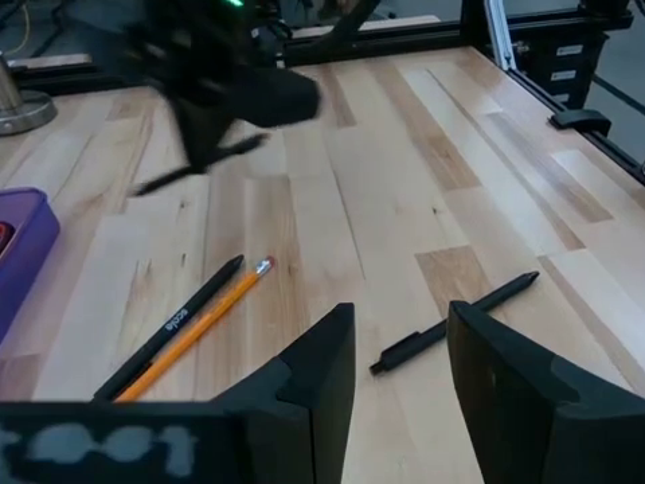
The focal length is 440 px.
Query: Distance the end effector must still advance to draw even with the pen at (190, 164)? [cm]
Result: 26.6 cm
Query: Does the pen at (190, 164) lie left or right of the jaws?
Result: left
